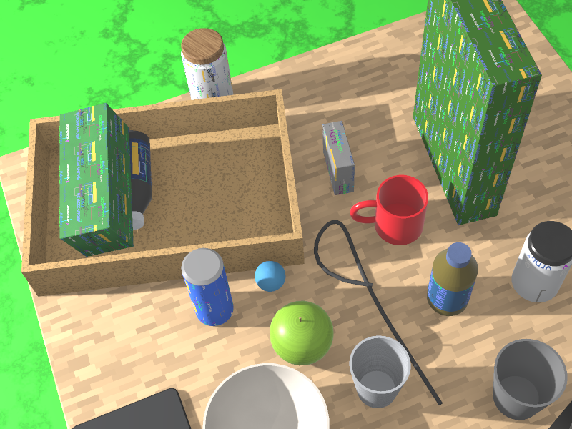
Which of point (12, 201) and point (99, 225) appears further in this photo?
point (12, 201)

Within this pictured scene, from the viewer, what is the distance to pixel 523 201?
1.24 meters

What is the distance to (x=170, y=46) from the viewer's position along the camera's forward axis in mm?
2601

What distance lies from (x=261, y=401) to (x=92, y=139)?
1.394 ft

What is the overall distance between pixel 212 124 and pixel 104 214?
0.27m

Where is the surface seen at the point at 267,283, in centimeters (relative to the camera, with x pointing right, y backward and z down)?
(-2.5, -115.3, 9.4)

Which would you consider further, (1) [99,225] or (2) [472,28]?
(1) [99,225]

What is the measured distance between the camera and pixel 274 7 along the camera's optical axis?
104.93 inches

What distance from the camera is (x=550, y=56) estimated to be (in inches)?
54.25

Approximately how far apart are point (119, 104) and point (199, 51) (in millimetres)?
1319

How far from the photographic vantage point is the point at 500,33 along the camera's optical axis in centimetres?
99.6

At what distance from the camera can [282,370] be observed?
1070 millimetres

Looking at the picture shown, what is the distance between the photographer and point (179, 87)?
2516 millimetres

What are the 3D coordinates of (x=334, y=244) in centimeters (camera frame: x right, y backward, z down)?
(7.1, -121.8, 4.3)

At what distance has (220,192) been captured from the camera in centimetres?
127.0

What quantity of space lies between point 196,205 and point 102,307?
205mm

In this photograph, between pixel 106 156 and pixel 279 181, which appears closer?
pixel 106 156
